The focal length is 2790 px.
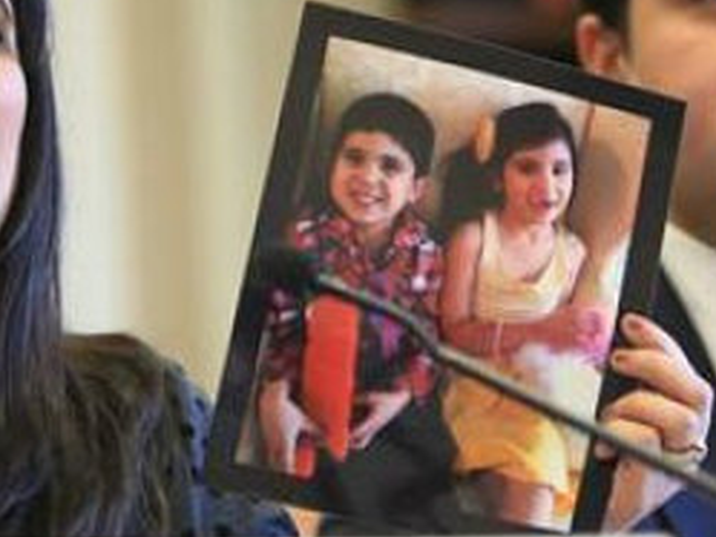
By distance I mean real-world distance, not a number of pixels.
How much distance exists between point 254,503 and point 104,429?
0.13 metres

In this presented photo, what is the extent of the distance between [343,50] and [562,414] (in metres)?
0.33

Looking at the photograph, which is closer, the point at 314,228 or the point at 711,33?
the point at 314,228

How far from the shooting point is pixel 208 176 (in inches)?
178

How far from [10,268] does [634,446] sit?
26.2 inches

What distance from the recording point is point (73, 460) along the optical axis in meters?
2.16

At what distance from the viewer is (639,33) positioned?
260cm

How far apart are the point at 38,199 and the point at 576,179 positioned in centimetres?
45

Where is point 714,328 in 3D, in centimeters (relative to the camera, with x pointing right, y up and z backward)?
(32, -5, -252)

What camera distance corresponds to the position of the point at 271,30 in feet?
15.6

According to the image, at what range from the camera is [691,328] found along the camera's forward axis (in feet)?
8.27

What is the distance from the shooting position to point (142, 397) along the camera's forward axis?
88.3 inches

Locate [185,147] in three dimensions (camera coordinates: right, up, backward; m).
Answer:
(-0.28, 0.20, -4.55)

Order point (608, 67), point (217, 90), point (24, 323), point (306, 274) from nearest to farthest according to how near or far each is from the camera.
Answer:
point (306, 274)
point (24, 323)
point (608, 67)
point (217, 90)

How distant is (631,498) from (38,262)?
50 centimetres

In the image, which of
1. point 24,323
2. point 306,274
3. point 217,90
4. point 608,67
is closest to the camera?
point 306,274

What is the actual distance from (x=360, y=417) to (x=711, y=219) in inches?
28.2

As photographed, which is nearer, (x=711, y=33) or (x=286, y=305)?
(x=286, y=305)

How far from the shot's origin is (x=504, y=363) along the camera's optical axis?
2.00 metres

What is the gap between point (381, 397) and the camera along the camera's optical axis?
195cm

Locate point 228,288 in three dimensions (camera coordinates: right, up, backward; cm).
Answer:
(-21, -3, -455)

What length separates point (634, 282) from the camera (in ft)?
6.77
